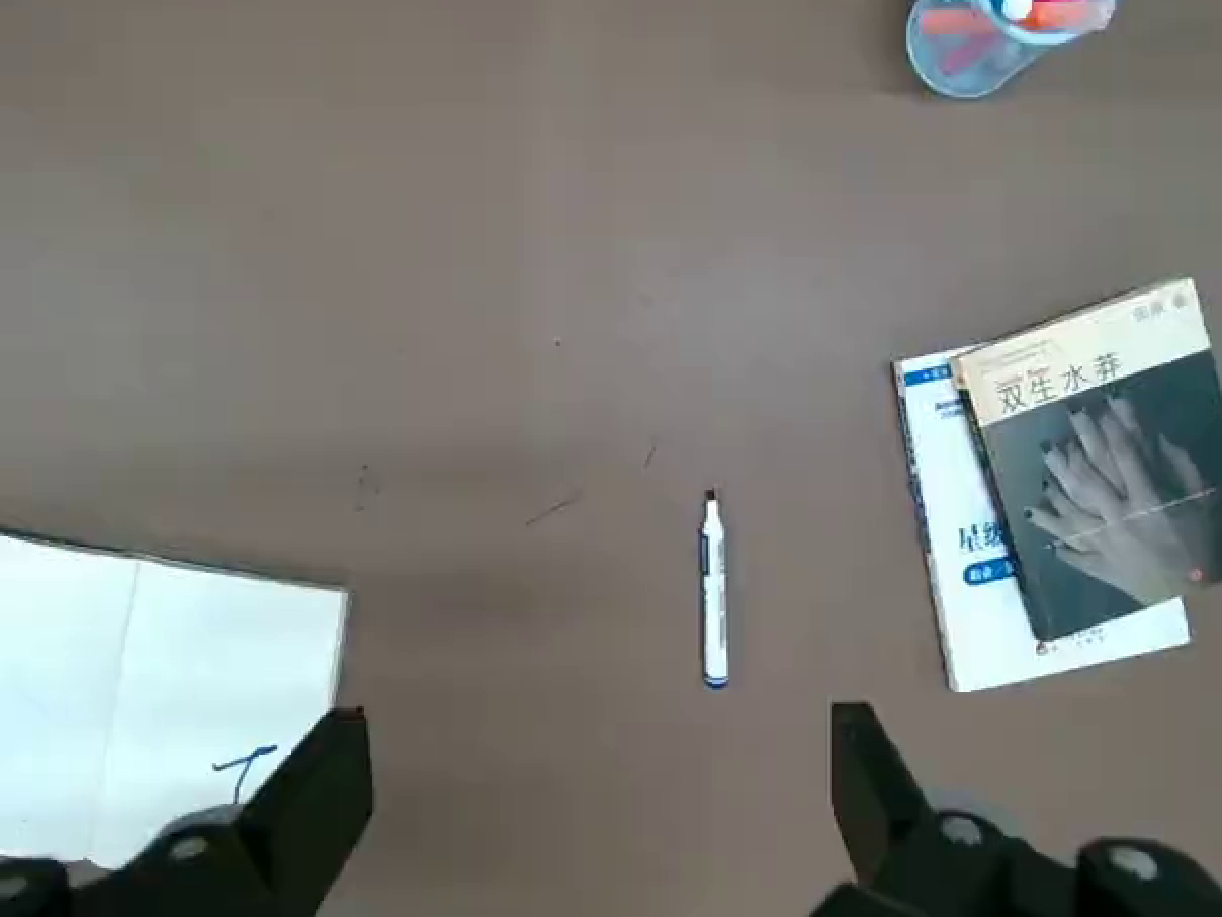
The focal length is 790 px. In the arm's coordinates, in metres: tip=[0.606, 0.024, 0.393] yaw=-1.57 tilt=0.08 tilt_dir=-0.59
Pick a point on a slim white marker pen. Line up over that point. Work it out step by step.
Slim white marker pen: at (713, 527)
Where the gripper would land: (614, 487)
Error right in the picture ~ 0.067 m
Error up in the picture ~ -0.028 m
Picture right, in the arm's axes = (cos(yaw), sin(yaw)) = (cos(-1.57), sin(-1.57)) = (0.001, -1.000)
Picture up, in the arm's axes = (-sin(yaw), cos(yaw)) = (1.000, 0.001)
Move = error right * picture right + error up * picture up = 0.067 * (0.001, -1.000) + (-0.028) * (1.000, 0.001) = (-0.028, -0.067) m
Target = tip + move = (0.606, 0.024) + (-0.028, -0.067) = (0.578, -0.043) m
Length of the move = sqrt((-0.028)**2 + (-0.067)**2) = 0.073 m
Lined up before the move (within 0.02 m)? 0.073 >= 0.02, so no
